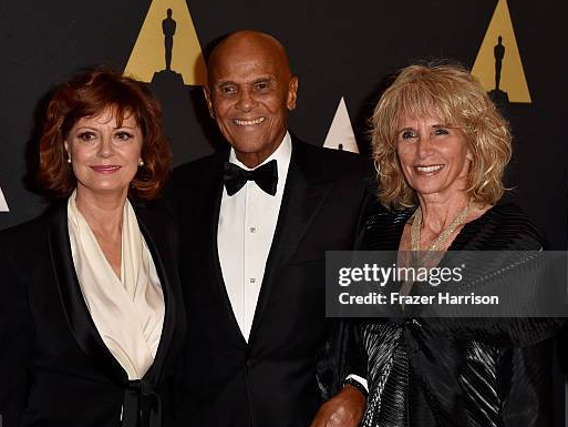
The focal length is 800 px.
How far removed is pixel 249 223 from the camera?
2.33 m

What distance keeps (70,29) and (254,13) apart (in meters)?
0.72

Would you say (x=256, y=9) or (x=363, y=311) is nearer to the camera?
(x=363, y=311)

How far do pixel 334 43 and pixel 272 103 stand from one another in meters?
1.01

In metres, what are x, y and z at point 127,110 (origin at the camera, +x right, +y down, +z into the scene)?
(-0.43, -0.28, 2.19)

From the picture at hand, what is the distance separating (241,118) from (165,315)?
611mm

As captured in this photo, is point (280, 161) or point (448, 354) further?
point (280, 161)

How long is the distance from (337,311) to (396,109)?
583mm

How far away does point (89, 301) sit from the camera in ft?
6.82

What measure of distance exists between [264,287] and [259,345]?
0.52ft

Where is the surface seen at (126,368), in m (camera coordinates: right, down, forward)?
(-0.41, 0.40, 2.08)

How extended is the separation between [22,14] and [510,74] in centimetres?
213

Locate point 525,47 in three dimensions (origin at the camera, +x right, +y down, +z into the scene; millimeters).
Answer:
(1098, -756, 3662)

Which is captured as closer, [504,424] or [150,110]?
[504,424]

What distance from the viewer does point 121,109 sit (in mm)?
2177

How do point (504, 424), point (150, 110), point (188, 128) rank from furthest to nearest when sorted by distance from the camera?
point (188, 128)
point (150, 110)
point (504, 424)

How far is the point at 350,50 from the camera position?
330 centimetres

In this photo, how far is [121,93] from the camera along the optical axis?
220 cm

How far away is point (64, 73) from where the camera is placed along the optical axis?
9.28 ft

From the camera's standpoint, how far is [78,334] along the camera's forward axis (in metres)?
2.01

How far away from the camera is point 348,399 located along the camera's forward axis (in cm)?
210

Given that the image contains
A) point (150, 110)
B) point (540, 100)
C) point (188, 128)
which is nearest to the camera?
point (150, 110)

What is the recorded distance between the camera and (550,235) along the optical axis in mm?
3769
